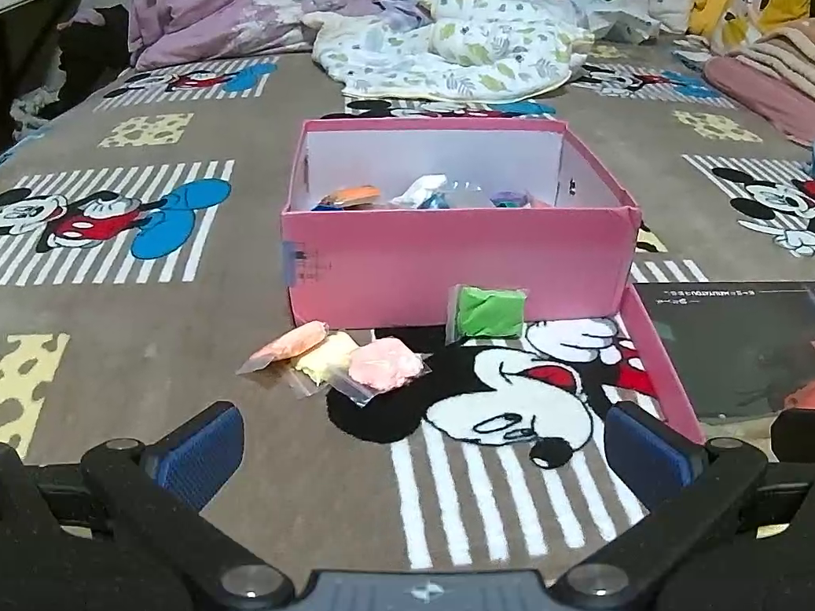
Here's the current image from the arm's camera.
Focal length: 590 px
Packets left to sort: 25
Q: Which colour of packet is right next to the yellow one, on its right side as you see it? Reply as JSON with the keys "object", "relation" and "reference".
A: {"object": "pink packet", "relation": "next to", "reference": "yellow packet"}
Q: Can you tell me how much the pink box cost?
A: No, I can't tell its price.
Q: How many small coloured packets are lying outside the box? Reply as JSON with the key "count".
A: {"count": 4}
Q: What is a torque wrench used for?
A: It is used to tighten a bolt or nut to a set torque.
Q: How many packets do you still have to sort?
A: 25 packets
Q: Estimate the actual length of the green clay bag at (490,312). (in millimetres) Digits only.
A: 62
